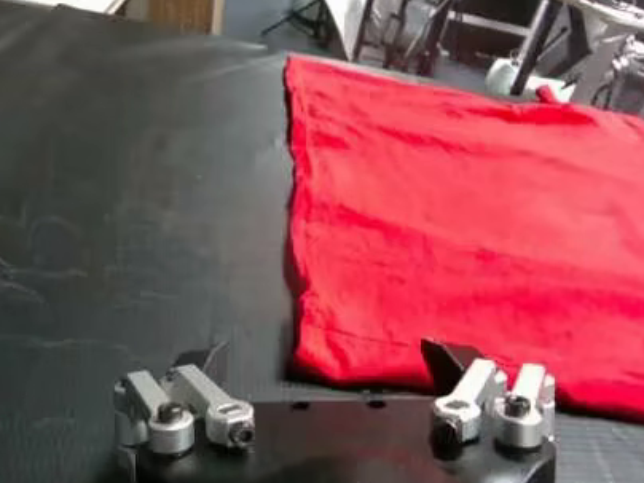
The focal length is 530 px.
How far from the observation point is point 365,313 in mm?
275

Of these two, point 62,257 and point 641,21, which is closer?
point 62,257

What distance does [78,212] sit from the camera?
288 millimetres

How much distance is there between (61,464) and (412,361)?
0.520ft

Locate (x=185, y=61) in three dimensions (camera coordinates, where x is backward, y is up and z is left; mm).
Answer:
(-496, 174, 132)

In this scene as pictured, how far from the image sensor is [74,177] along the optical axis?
0.31 metres

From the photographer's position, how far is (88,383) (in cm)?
20.7

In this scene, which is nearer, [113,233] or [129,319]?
[129,319]

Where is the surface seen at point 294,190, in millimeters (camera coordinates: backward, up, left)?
(-356, 35, 19)

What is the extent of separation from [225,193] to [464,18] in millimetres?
3954

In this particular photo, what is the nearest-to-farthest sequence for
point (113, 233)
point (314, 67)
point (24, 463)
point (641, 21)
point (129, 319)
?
point (24, 463) → point (129, 319) → point (113, 233) → point (314, 67) → point (641, 21)

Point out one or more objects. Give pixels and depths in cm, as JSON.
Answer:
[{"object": "shirt", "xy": [545, 236], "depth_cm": 38.6}]

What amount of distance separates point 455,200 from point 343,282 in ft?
0.50

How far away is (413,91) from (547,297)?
0.31 metres

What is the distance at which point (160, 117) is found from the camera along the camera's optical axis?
0.40 meters

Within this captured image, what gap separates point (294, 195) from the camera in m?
0.35

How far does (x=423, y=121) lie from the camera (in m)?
0.50

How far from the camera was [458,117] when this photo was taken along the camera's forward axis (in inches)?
21.31
